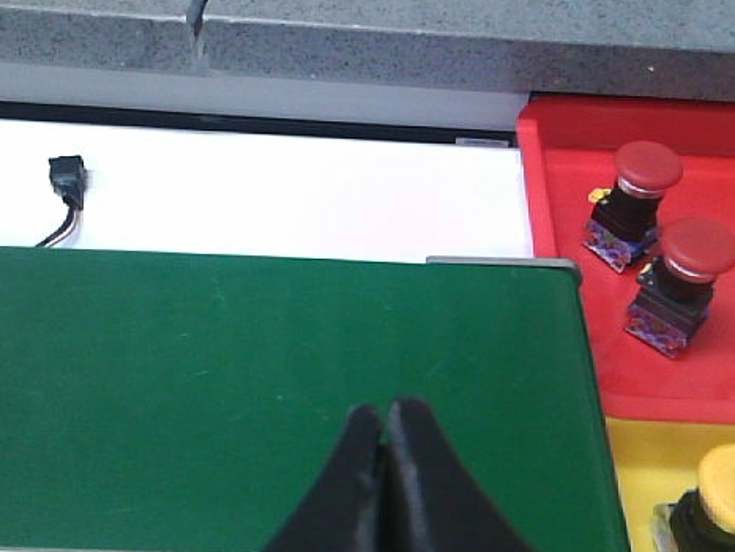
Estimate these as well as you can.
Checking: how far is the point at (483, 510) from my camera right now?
0.083 m
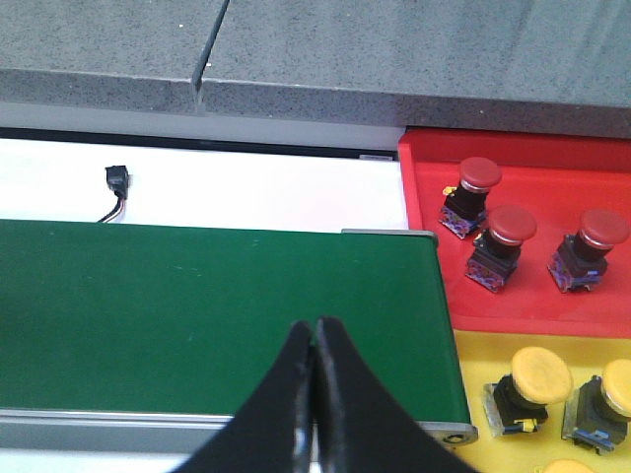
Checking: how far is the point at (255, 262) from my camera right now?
0.367 m
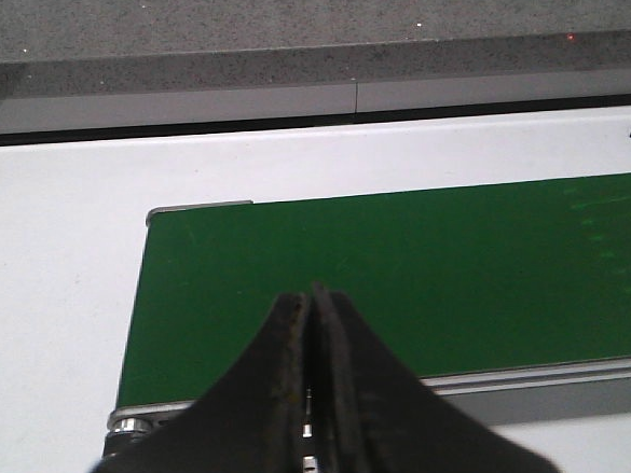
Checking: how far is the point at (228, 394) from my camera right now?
0.074 m
